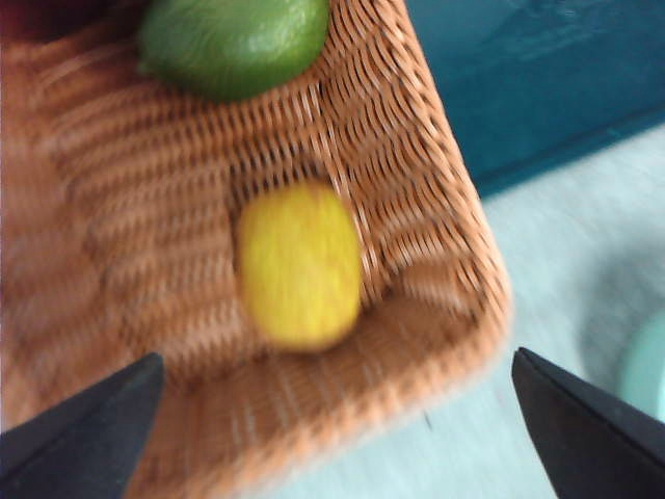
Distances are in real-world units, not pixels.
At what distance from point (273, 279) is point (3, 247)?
0.101 metres

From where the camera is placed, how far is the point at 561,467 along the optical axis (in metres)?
0.100

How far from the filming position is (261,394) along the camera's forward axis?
0.679ft

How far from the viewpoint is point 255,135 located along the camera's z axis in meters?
0.238

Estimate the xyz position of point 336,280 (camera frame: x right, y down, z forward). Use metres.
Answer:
(-0.002, 0.013, 0.198)

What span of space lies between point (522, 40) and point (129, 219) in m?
0.235

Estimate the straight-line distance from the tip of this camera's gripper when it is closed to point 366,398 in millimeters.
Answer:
71

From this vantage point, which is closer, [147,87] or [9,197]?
[9,197]

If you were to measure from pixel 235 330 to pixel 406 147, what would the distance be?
0.391 ft

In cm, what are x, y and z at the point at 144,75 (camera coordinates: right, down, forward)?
(-9.5, -8.5, 23.0)

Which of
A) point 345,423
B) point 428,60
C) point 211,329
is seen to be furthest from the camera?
point 428,60

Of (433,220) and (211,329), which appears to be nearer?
(433,220)

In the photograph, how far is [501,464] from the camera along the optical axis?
0.864ft

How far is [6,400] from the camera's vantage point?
0.168 m

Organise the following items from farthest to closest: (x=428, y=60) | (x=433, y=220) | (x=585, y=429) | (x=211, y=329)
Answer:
1. (x=428, y=60)
2. (x=211, y=329)
3. (x=433, y=220)
4. (x=585, y=429)

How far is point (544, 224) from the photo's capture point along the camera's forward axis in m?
0.273

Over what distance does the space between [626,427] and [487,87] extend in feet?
0.738

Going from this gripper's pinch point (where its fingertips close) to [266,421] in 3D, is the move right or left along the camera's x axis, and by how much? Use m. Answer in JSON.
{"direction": "left", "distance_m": 0.031}

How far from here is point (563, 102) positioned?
0.276m

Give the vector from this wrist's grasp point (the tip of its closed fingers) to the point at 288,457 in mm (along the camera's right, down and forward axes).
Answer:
(-21, 50, 59)

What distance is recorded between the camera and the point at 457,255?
0.203 metres

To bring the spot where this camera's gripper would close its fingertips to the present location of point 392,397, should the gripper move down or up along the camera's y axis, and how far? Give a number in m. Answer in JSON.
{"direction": "down", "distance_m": 0.029}

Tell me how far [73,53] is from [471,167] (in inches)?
8.24

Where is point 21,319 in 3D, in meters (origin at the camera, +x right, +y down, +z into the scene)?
(-0.118, 0.026, 0.175)

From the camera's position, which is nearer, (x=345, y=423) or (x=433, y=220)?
(x=345, y=423)

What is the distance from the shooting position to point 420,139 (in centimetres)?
20.0

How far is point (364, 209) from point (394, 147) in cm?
4.2
